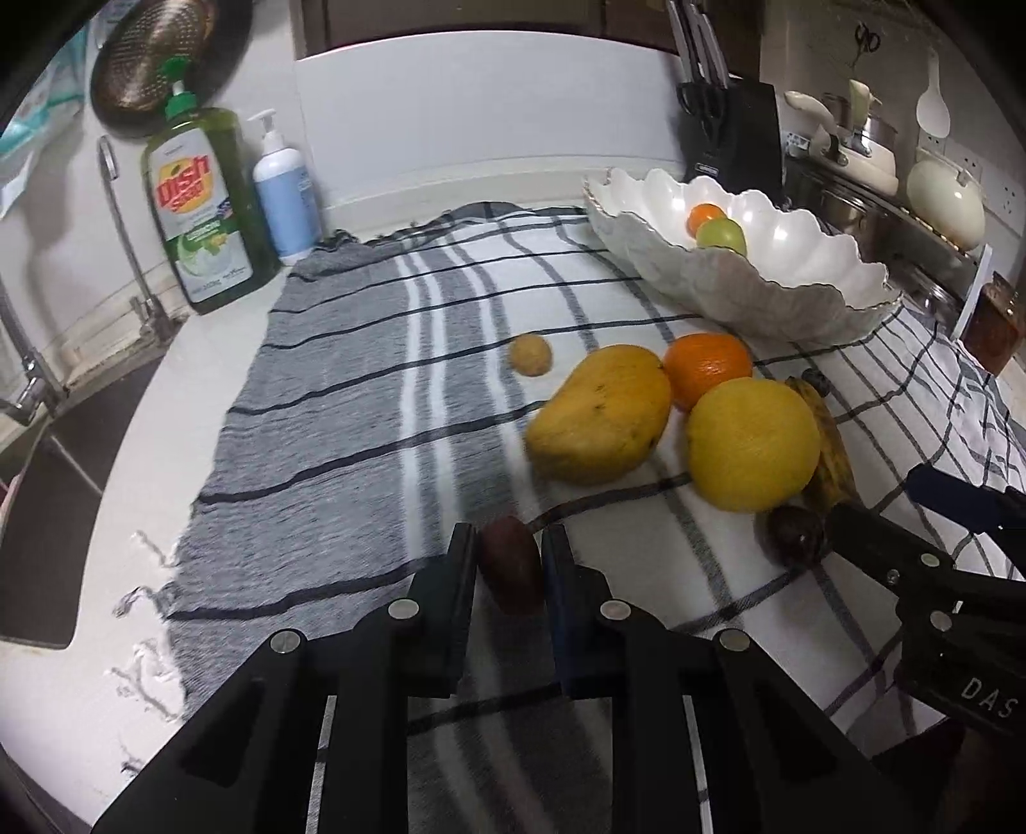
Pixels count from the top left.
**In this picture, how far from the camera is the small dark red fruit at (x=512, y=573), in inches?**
Approximately 4.4 in.

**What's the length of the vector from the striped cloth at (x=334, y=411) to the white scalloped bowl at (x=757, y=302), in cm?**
Approximately 24.8 cm.

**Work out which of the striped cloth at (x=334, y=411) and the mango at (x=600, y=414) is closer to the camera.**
The mango.

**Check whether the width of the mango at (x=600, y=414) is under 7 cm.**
Yes.

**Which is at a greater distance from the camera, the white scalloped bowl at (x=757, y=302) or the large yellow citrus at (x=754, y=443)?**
The white scalloped bowl.

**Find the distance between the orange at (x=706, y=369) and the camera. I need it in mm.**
Approximately 164 mm.

